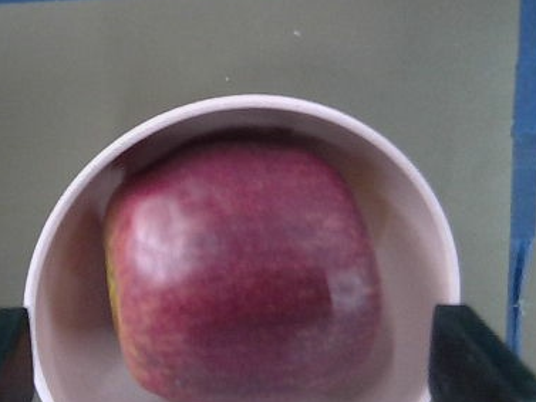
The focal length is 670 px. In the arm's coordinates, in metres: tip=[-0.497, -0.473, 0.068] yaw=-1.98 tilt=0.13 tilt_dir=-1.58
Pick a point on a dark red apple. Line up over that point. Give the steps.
Dark red apple: pixel (243, 270)
Going straight down, the gripper lands at: (227, 326)
Error right in the picture ≈ 0.004 m
Error up in the picture ≈ 0.013 m
Picture right, in the arm's axes = (cos(yaw), sin(yaw)) = (cos(-1.98), sin(-1.98)) = (-0.398, -0.917)
Picture up, in the arm's axes = (-sin(yaw), cos(yaw)) = (0.917, -0.398)
Move = error right · picture right + error up · picture up = 0.004 · (-0.398, -0.917) + 0.013 · (0.917, -0.398) = (0.010, -0.009) m
Goal = tip + move = (-0.497, -0.473) + (0.010, -0.009) = (-0.487, -0.482) m
Distance to move = √(0.010² + (-0.009)²) = 0.013 m
Lined up before moving (within 0.02 m)? 0.013 < 0.02, so yes
